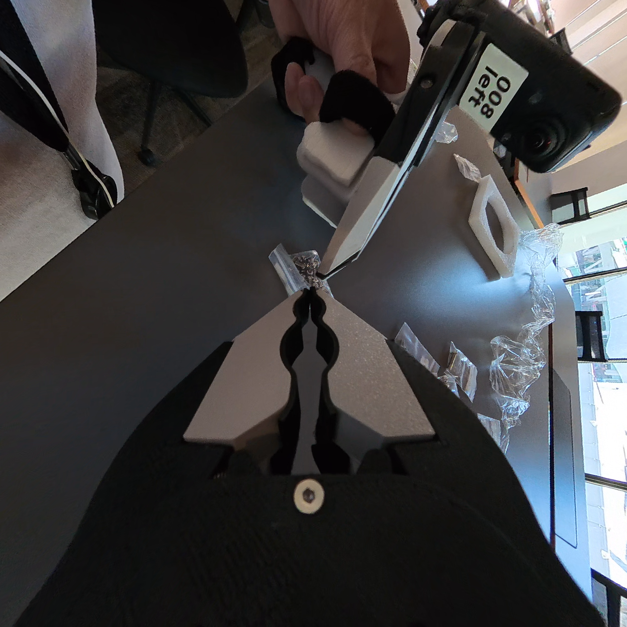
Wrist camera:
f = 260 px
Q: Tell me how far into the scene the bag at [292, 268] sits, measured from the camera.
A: From the viewpoint of this photo, the bag at [292, 268] is 177 mm away.
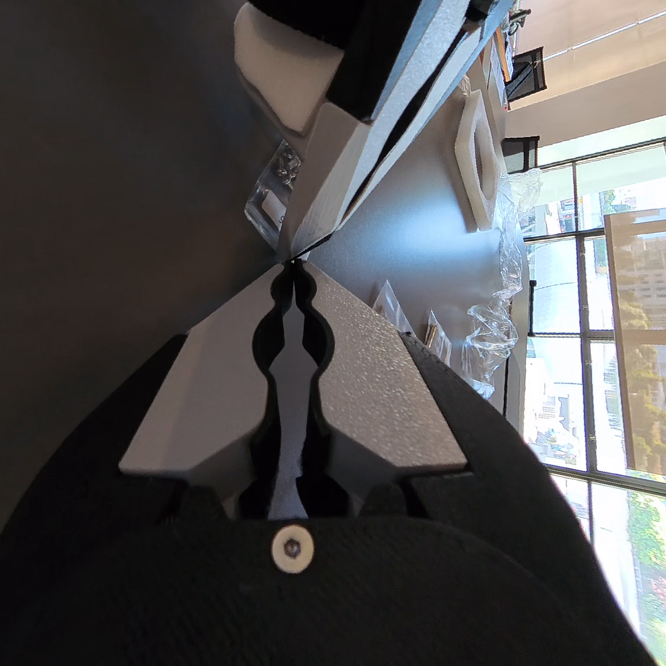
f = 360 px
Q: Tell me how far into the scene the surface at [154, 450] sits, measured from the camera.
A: From the viewpoint of this photo, the surface at [154, 450] is 67 mm away.
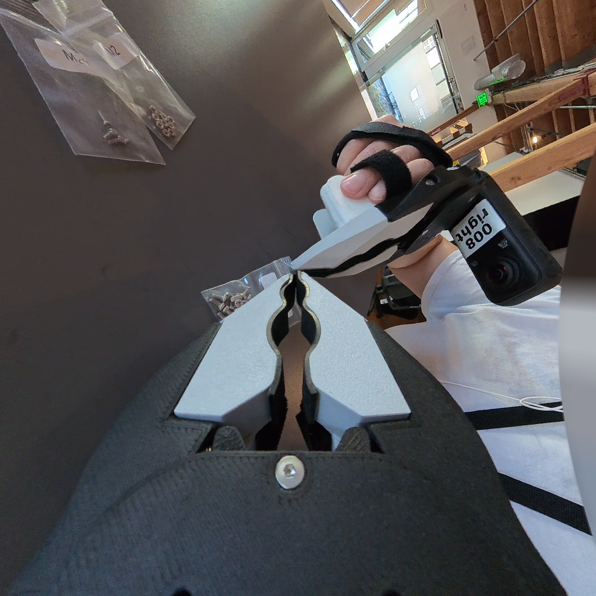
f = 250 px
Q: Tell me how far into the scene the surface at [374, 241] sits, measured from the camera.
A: From the viewpoint of this photo, the surface at [374, 241] is 161 mm away.
